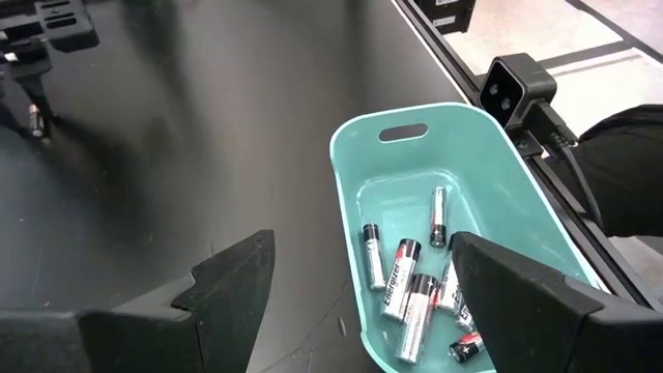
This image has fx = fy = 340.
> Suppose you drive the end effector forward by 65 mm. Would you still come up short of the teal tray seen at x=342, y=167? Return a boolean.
true
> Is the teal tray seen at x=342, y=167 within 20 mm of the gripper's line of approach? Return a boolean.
true
